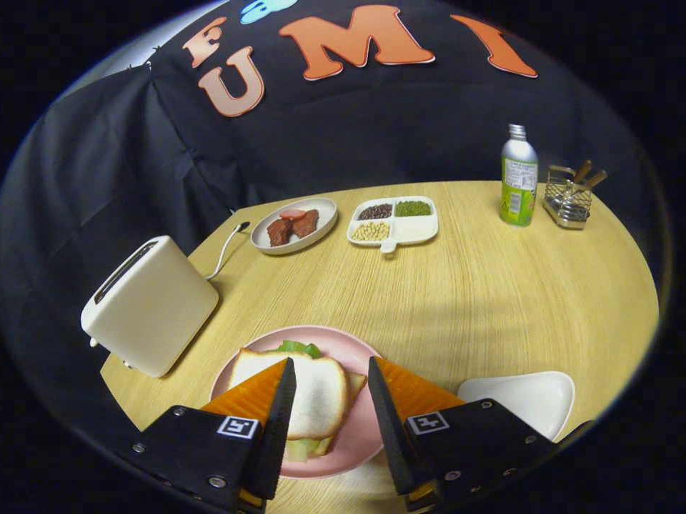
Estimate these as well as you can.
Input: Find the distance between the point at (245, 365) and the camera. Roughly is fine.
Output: 19 cm
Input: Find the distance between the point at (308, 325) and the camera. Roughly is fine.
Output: 24 cm
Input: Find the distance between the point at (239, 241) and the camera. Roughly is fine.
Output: 56 cm
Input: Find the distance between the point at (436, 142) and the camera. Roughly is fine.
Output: 51 cm
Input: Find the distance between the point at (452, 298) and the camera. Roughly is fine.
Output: 26 cm
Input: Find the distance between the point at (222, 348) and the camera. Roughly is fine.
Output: 28 cm
